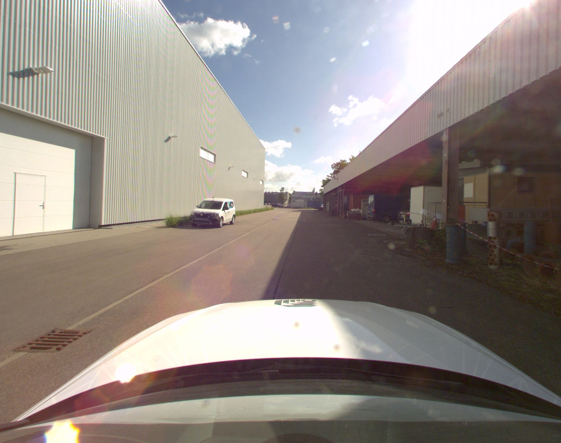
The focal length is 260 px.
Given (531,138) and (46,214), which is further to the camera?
(531,138)

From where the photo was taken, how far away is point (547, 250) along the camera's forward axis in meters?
5.82

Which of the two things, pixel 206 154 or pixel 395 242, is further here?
pixel 206 154

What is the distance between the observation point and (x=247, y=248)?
358 inches

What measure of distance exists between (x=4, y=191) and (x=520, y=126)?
68.6ft

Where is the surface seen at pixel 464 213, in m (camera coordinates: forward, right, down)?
(7.75, 5.76, -0.24)

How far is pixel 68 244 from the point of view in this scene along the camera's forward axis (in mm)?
8829

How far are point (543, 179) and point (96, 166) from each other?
18.6m

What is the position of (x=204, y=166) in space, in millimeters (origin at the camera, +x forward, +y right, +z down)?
(25198, -7368, -5397)

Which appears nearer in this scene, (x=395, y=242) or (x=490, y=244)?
(x=490, y=244)

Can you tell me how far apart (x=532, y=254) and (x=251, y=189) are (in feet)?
142

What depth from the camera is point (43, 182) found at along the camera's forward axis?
10.7m

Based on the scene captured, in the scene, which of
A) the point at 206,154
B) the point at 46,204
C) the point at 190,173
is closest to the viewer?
the point at 46,204

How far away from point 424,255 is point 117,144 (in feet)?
49.0

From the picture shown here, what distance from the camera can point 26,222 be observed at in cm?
1021

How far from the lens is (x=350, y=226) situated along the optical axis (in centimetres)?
1707

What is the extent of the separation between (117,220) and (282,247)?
10.1 metres

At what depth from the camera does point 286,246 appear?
9.15m

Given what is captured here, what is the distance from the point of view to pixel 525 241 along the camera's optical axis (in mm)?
5884

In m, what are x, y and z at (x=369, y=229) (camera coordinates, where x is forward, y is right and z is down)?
(15.15, 5.30, 0.43)

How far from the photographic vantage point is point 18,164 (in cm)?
973

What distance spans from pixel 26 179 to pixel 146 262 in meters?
7.35

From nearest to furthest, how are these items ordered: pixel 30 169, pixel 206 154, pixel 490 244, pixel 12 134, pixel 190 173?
pixel 490 244 < pixel 12 134 < pixel 30 169 < pixel 190 173 < pixel 206 154
